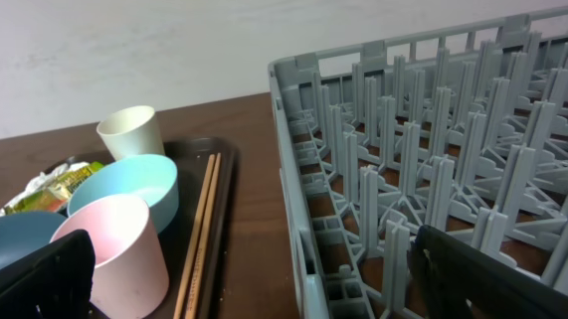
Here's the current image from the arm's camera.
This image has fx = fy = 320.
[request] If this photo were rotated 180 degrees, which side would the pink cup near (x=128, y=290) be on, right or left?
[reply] right
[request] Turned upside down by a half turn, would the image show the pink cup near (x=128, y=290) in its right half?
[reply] yes
